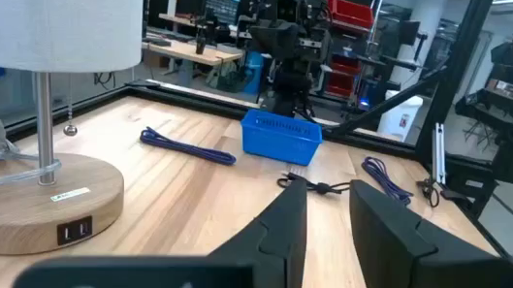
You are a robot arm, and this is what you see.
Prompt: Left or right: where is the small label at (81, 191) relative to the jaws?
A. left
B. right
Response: A

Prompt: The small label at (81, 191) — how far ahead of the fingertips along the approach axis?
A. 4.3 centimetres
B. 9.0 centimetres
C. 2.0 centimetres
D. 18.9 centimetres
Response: D

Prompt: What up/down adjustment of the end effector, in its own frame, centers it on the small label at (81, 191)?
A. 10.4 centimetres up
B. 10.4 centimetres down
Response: B

